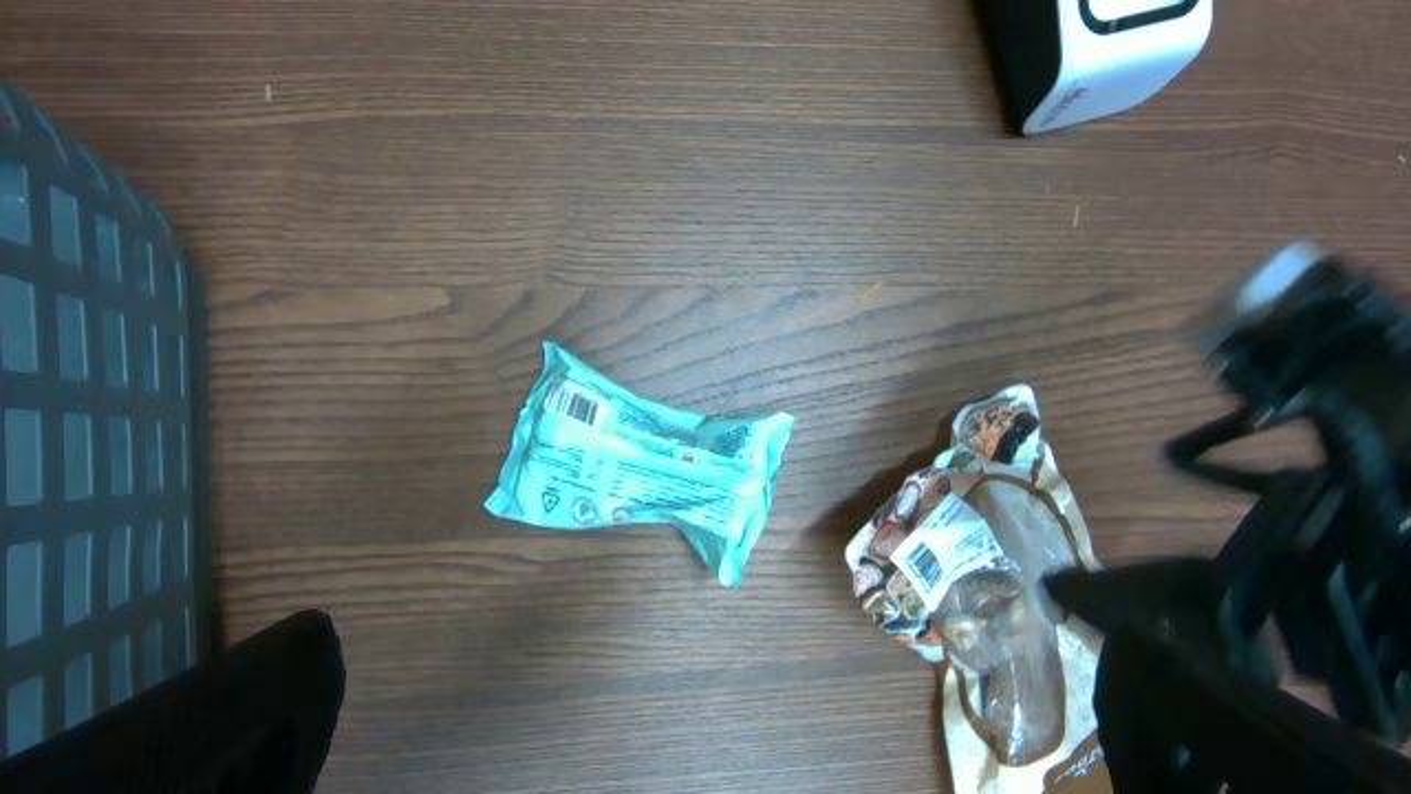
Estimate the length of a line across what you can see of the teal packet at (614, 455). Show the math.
Actual span ~ 12.6 cm
Edges: (516, 426), (769, 503)
Span in pixels = sqrt((769 - 516)**2 + (503 - 426)**2) = 264 px
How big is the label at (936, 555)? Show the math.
Actual span ~ 4.4 cm
Edges: (909, 578), (983, 519)
Span in pixels = sqrt((983 - 909)**2 + (578 - 519)**2) = 95 px
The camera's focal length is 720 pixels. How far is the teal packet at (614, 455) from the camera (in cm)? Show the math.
Distance = focal length * actual span / span in pixels = 720 * 12.6 / 264 = 34.4 cm
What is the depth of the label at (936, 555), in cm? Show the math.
Distance = focal length * actual span / span in pixels = 720 * 4.4 / 95 = 33.3 cm
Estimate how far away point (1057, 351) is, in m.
0.400
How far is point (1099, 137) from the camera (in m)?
0.415
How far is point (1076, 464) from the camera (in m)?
0.397
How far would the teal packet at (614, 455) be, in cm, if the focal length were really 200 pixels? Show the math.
Distance = focal length * actual span / span in pixels = 200 * 12.6 / 264 = 9.5 cm
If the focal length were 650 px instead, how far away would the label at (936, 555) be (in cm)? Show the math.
Distance = focal length * actual span / span in pixels = 650 * 4.4 / 95 = 30.1 cm
